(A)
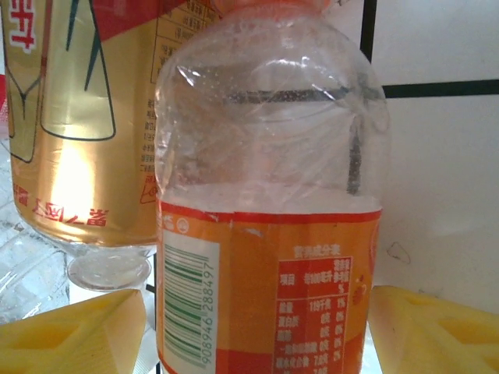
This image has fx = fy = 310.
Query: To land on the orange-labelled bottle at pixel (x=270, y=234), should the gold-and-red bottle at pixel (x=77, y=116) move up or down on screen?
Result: down
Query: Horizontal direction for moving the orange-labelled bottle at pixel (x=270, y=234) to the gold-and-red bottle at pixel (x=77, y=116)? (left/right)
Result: left
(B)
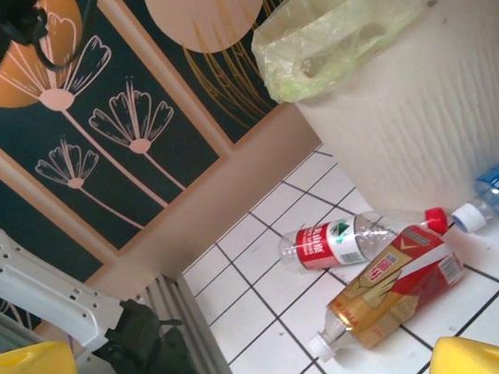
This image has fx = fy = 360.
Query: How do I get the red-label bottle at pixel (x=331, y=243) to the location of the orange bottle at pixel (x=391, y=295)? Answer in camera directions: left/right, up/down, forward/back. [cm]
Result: right by 4, down by 5, back by 11
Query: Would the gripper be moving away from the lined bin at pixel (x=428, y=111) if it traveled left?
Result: yes
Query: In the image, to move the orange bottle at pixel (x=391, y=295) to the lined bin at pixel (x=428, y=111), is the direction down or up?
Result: up
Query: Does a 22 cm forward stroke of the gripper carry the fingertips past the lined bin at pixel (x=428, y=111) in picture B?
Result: no
